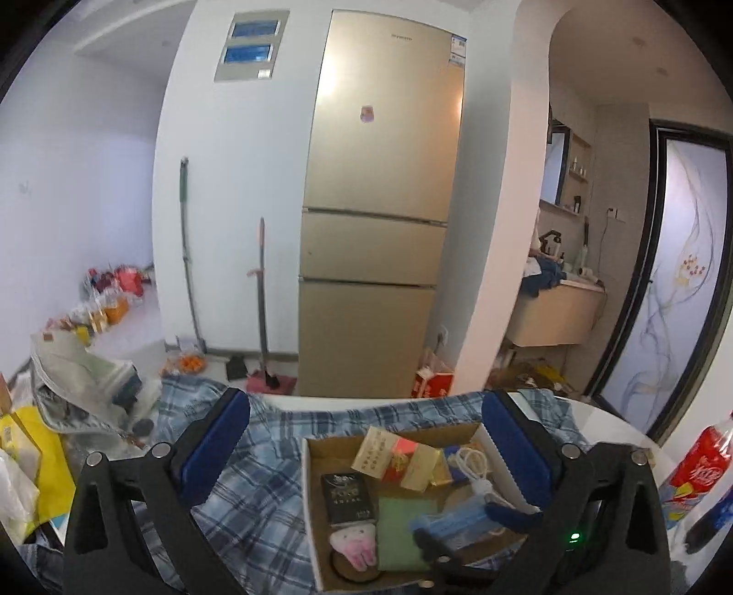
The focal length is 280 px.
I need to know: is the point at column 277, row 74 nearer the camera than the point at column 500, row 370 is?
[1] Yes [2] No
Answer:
[1]
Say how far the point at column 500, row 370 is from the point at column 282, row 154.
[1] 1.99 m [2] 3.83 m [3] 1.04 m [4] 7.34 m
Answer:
[1]
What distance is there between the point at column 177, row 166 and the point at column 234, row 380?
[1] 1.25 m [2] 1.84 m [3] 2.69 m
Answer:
[1]
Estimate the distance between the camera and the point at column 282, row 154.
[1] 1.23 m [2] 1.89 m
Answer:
[1]
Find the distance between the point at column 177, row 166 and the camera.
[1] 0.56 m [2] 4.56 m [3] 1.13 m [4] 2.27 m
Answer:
[3]
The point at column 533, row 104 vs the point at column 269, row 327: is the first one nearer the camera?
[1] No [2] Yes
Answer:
[2]
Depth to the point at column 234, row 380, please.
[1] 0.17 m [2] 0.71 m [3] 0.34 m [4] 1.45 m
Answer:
[4]
